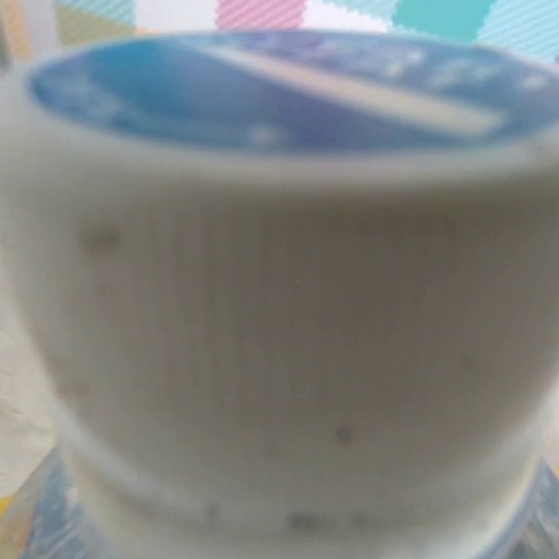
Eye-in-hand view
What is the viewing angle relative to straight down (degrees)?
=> 37
